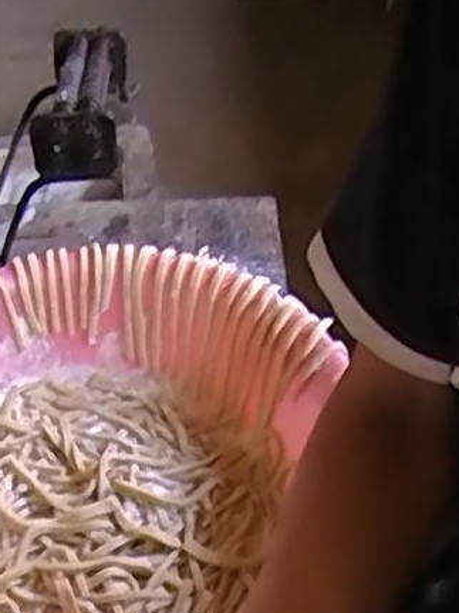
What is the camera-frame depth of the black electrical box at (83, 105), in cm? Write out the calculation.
Edges: (90, 29), (68, 181)
Actual size across the view: about 13.5 cm
Size in pixels = sqrt((90 - 68)^2 + (181 - 29)^2) = 154 px
Focal length: about 870 px
Depth = focal length * actual size / size in pixels = 870 * 13.5 / 154 = 76.3 cm
